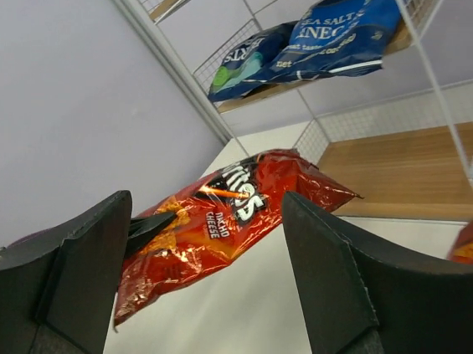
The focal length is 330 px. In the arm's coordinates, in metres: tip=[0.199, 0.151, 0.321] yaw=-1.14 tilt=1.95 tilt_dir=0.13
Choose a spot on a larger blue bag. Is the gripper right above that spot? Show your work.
Larger blue bag: at (340, 39)
Spot straight below the gripper: below the image
Error right in the image ~ 0.139 m
Error up in the image ~ 0.201 m
Image right, in the arm's axes = (cos(yaw), sin(yaw)) = (cos(-1.14), sin(-1.14)) = (0.418, -0.909)
Image up, in the arm's axes = (-sin(yaw), cos(yaw)) = (0.909, 0.418)
Move = error right * image right + error up * image up = 0.139 * (0.418, -0.909) + 0.201 * (0.909, 0.418) = (0.241, -0.042) m
New position = tip + move = (0.199, 0.151) + (0.241, -0.042) = (0.440, 0.109) m
Length of the move = sqrt(0.241**2 + (-0.042)**2) = 0.245 m
Lined up (within 0.02 m)? 0.245 >= 0.02, so no
